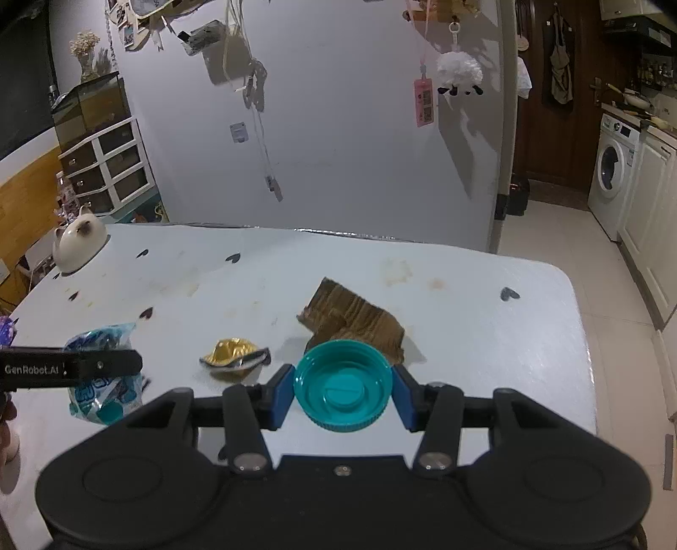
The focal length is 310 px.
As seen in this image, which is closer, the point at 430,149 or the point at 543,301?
the point at 543,301

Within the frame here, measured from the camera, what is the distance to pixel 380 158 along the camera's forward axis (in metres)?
0.69

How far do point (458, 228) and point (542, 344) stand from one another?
0.49m

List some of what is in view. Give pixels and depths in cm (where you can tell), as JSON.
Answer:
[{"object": "white wall", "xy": [339, 148], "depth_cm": 70.5}, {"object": "washing machine", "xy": [614, 169]}, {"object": "crushed gold foil wrapper", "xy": [233, 353], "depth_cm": 32.3}, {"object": "teal plastic lid", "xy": [343, 387], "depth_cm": 13.0}]

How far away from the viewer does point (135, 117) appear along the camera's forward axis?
810mm

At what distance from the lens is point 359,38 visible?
503 millimetres

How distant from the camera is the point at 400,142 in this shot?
0.64 meters

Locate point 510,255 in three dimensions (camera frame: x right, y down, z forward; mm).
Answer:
(952, -217, 1632)

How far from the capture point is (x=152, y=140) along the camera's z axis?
866mm

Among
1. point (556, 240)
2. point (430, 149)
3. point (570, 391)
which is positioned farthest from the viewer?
point (556, 240)

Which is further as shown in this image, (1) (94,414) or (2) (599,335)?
(2) (599,335)

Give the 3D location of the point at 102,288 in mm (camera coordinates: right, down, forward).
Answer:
(-496, -9, 502)

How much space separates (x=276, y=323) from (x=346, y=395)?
27.0cm

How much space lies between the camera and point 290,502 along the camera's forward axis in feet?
0.15

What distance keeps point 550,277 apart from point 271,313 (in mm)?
387

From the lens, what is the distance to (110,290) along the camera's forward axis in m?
0.49

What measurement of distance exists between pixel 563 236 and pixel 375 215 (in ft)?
5.46

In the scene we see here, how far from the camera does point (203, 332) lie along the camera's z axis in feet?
1.26
